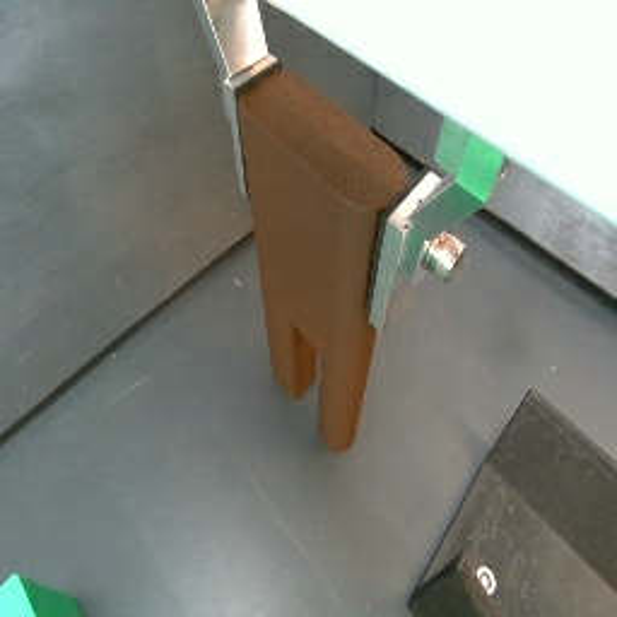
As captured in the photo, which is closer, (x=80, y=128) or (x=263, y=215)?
(x=263, y=215)

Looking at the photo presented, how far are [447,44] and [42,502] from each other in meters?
0.255

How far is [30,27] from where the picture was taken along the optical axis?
0.732ft

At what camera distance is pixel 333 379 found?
173 millimetres

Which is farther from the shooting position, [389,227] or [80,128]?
[80,128]

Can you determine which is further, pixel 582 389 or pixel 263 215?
pixel 582 389

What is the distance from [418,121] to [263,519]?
28.8cm

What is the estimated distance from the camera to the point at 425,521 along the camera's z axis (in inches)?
8.23

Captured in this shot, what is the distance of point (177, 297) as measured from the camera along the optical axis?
0.281 metres

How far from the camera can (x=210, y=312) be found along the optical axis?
0.275 metres

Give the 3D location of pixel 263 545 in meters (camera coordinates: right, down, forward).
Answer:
(-0.020, 0.097, 0.203)

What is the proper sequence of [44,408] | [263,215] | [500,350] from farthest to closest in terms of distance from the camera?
1. [500,350]
2. [44,408]
3. [263,215]

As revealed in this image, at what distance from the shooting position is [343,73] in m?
0.346

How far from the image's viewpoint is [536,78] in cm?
6.2

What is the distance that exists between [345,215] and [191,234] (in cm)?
19.4

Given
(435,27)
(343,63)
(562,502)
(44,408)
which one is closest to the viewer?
(435,27)

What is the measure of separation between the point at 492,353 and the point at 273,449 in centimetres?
15.9

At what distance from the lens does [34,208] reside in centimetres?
22.7

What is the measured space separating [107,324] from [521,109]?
0.252 meters

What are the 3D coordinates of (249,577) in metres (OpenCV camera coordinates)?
(-0.027, 0.106, 0.196)

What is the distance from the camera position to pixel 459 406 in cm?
24.2

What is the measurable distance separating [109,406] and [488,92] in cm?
24.5

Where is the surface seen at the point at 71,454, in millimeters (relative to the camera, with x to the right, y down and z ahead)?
(-139, 66, 225)
